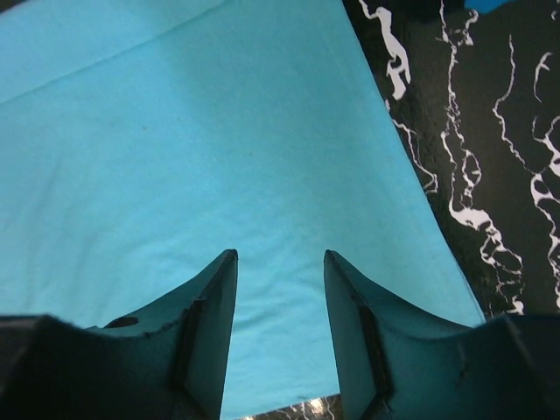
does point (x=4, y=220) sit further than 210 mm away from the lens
yes
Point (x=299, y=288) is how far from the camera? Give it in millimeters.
around 281 mm
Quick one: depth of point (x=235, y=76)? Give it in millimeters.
around 213 mm
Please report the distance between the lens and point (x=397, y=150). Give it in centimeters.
around 22.8 cm
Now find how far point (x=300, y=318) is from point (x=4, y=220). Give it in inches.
around 9.9 in
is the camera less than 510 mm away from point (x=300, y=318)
yes
